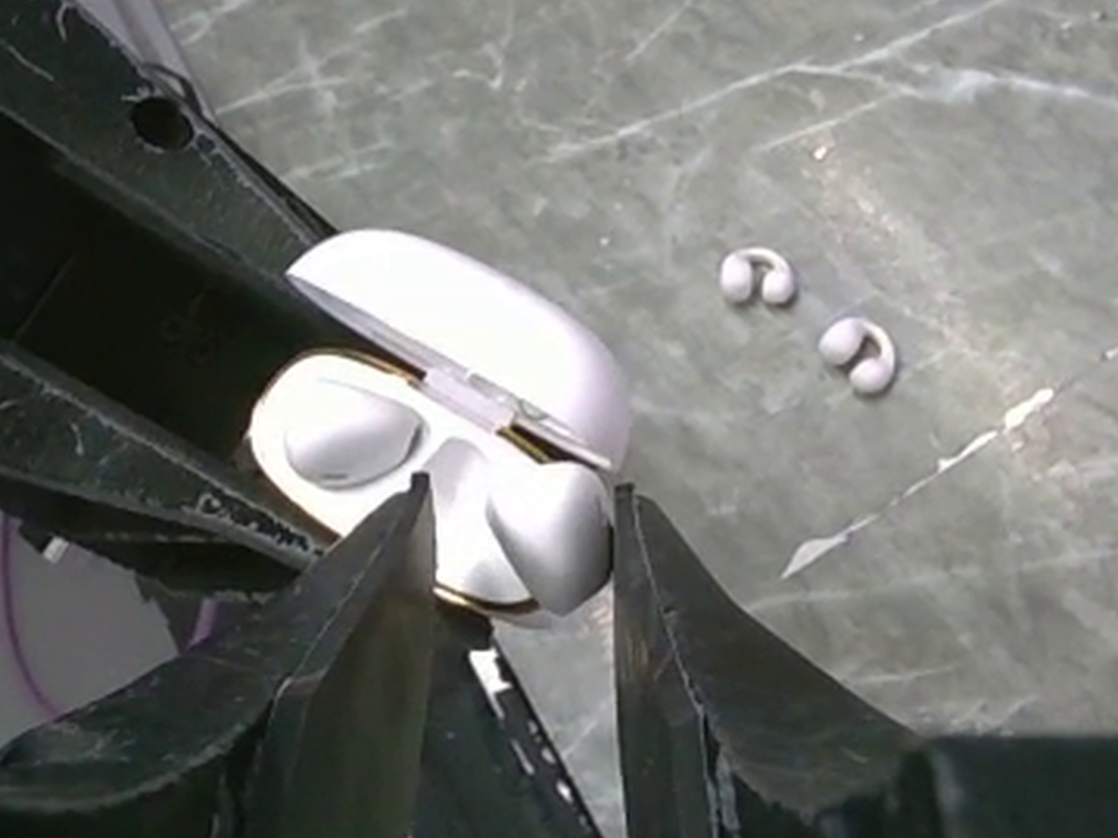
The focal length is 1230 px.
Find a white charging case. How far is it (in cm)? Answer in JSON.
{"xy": [509, 384], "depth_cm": 15.1}
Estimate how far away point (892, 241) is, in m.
0.45
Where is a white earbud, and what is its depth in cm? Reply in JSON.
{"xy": [861, 347], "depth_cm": 43.7}
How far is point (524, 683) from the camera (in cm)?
44.9
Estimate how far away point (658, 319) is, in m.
0.47
